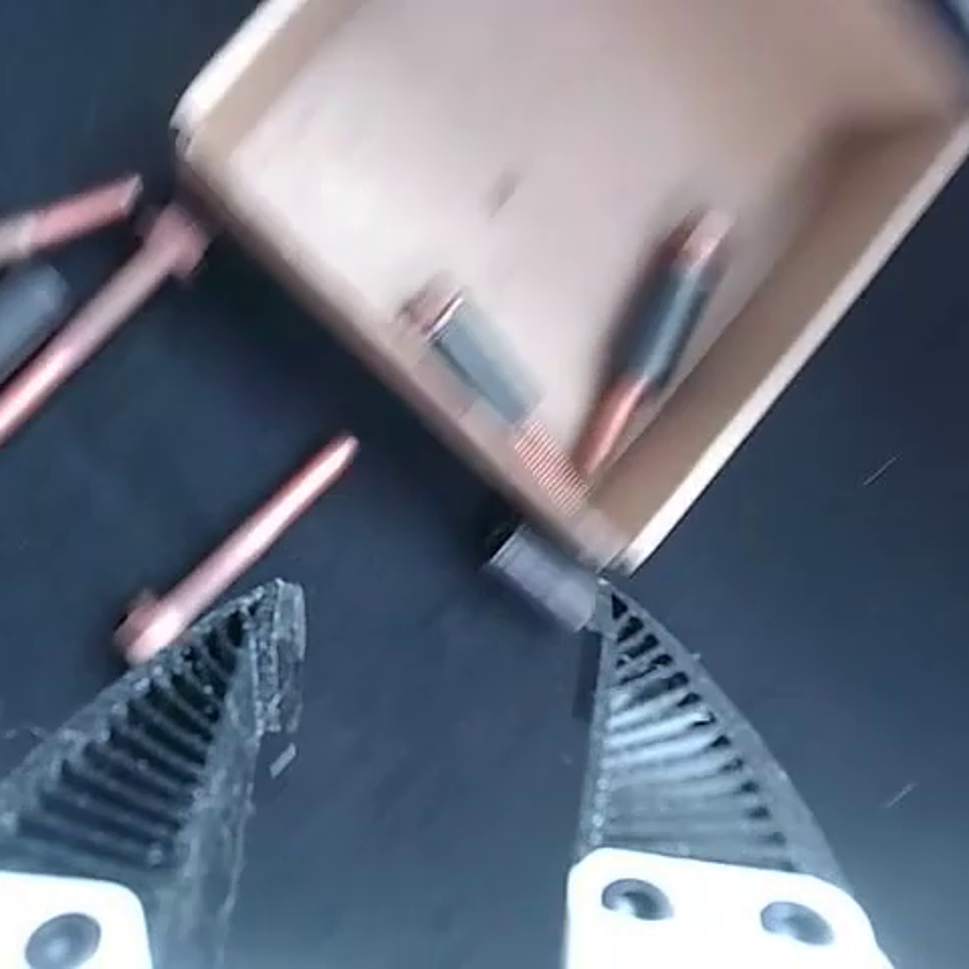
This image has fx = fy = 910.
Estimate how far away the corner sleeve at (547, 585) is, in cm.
26.5
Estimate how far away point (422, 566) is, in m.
0.259
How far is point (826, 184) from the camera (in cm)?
28.3
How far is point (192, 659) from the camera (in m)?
0.113
